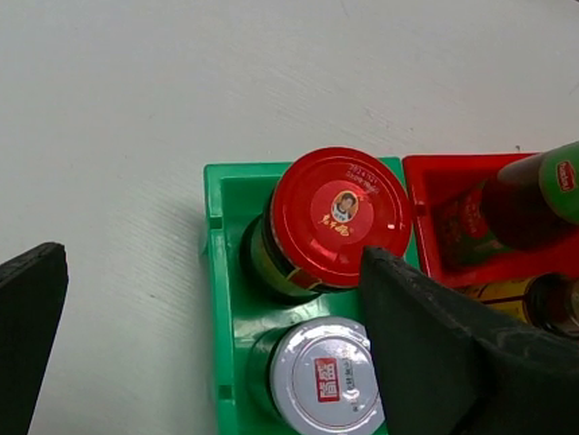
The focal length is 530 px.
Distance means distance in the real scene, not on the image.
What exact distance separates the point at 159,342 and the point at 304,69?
0.236 metres

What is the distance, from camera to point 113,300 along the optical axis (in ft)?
1.128

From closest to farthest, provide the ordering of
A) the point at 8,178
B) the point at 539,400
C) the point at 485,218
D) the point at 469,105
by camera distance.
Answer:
the point at 539,400, the point at 485,218, the point at 8,178, the point at 469,105

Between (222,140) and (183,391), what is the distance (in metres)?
0.177

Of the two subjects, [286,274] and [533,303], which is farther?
[533,303]

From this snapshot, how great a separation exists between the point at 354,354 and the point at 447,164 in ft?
0.434

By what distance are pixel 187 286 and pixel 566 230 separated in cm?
22.6

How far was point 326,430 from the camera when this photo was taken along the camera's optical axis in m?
0.262

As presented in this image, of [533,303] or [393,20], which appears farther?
[393,20]

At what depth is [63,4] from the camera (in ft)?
1.284

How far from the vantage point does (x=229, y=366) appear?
27.5 cm

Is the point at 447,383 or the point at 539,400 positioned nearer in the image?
the point at 539,400

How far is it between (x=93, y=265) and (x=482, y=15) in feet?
1.266

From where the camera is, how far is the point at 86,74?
381mm

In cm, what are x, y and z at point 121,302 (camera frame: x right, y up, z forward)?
(-11.2, -5.7, 34.5)

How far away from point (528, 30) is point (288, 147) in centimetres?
24.8

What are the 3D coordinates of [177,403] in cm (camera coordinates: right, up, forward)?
(-7.2, -11.9, 33.7)

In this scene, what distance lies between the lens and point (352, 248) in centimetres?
24.4

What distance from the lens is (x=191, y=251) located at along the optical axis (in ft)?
1.195

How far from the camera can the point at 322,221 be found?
0.243 meters

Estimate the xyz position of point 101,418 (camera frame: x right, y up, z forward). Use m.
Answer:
(-0.118, -0.126, 0.324)

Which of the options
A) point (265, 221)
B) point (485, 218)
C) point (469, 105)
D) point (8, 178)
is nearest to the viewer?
point (265, 221)

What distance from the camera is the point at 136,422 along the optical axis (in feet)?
1.078
